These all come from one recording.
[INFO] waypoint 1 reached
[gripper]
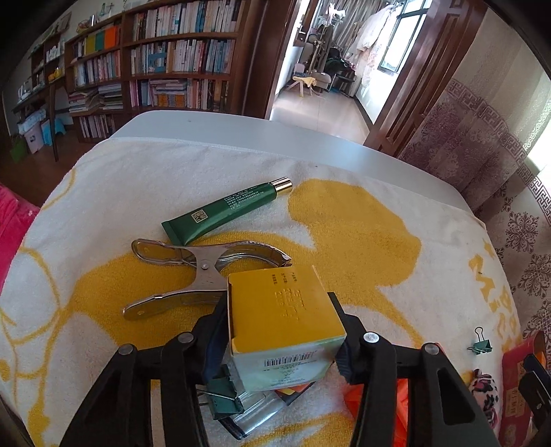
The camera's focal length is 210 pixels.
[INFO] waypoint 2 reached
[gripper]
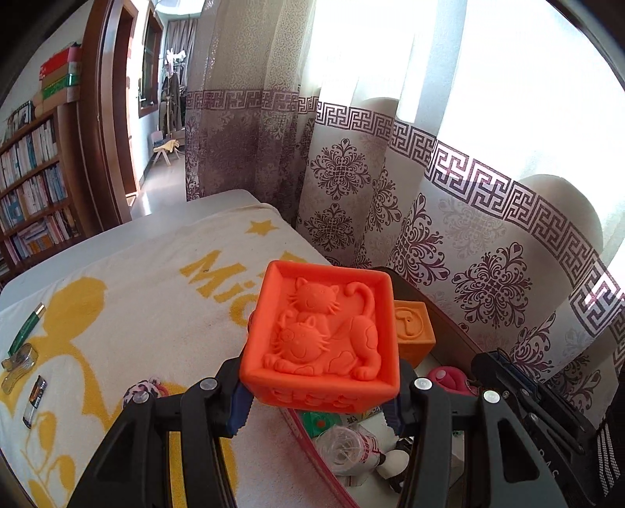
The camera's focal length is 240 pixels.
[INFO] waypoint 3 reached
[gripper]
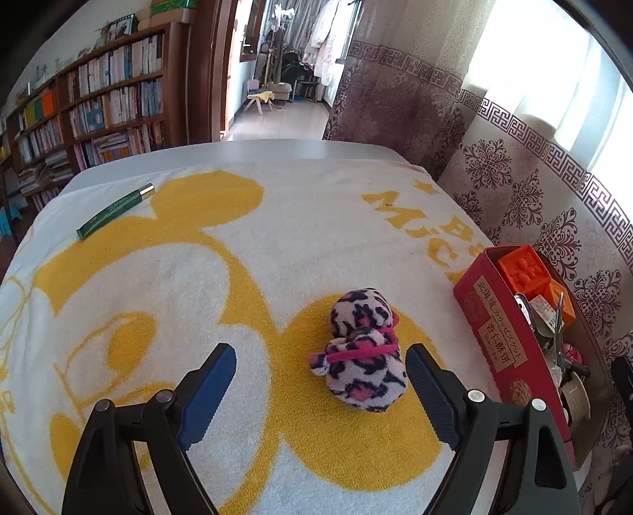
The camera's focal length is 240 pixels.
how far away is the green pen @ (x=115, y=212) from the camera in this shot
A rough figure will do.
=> 22 cm
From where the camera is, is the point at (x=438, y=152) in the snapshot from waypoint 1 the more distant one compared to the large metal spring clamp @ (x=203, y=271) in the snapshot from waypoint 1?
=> yep
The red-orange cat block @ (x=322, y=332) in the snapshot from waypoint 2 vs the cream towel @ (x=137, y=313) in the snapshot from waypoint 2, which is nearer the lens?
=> the red-orange cat block
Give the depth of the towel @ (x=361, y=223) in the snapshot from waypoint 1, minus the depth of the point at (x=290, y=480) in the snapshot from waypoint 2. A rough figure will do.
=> 7 cm
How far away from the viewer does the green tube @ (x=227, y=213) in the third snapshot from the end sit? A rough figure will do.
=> 16 cm
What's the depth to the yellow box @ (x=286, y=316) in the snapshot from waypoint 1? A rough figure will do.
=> 8 cm
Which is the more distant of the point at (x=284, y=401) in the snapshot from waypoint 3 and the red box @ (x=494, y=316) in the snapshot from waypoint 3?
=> the red box @ (x=494, y=316) in the snapshot from waypoint 3
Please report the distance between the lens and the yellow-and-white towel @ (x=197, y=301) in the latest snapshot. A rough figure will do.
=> 18 cm
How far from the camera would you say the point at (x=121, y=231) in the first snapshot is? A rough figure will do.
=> 14 cm
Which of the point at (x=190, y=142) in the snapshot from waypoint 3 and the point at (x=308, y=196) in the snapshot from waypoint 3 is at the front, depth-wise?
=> the point at (x=308, y=196) in the snapshot from waypoint 3
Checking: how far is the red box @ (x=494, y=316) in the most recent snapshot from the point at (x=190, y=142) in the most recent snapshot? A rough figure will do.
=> 158 cm
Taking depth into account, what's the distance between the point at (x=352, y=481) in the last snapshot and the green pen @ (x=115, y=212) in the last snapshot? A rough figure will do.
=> 37 cm
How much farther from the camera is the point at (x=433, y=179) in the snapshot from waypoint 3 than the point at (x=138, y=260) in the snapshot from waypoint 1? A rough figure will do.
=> 44 cm
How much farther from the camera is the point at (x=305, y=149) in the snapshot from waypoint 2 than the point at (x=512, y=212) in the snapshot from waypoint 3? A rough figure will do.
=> 24 cm
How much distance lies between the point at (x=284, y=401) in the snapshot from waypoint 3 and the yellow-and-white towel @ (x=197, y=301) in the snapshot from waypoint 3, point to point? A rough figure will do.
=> 10 cm
